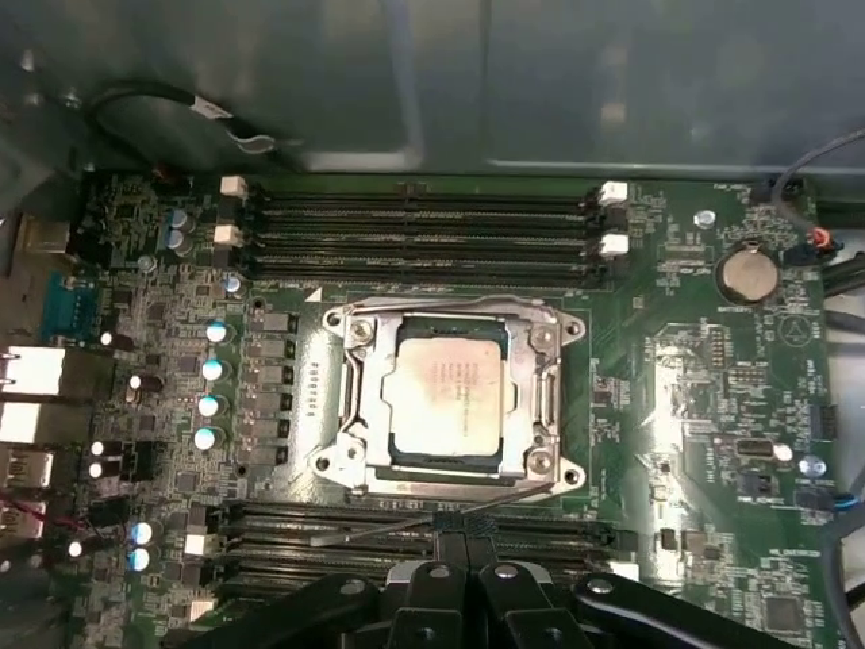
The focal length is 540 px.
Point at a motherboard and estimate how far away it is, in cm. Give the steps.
Pixel: (353, 354)
Edge pixels: (96, 411), (830, 411)
Apparent size = 830 - 96 = 734 px
Real size ≈ 28.7 cm
Distance from the camera = focal length × real size / apparent size = 540 × 28.7 / 734 = 21.1 cm
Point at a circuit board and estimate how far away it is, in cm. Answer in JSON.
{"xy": [695, 388], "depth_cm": 20.4}
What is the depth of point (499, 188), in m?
0.221
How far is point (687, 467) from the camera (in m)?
0.200
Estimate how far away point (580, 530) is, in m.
0.195
